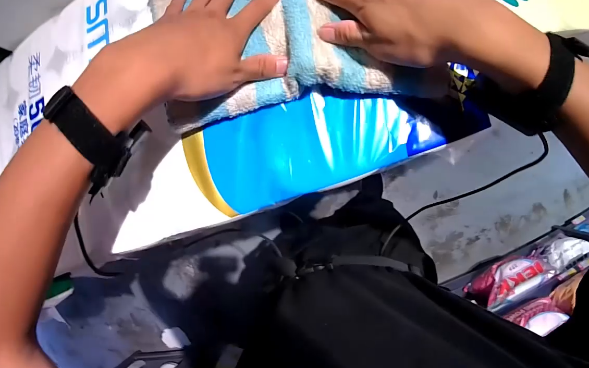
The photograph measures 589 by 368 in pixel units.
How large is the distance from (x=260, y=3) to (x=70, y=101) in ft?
0.592

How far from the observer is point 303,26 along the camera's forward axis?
0.241 m

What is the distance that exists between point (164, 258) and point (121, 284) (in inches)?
15.27

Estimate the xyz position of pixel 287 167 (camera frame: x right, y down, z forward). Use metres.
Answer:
(-0.006, -0.014, 0.276)

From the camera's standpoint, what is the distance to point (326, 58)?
23.2cm

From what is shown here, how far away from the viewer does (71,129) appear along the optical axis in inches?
6.27

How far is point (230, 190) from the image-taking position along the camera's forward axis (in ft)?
0.920

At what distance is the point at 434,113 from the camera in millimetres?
262

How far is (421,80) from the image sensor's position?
0.240 meters

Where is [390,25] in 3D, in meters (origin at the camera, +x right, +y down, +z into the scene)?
(0.067, -0.113, 0.200)

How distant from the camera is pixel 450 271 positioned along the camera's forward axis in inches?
53.08

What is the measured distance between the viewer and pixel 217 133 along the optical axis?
0.915 ft

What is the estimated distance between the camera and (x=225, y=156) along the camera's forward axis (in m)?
0.279

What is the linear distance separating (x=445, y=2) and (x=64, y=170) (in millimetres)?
257

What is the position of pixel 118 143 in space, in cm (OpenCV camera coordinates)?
(-11.4, -2.5, 18.4)
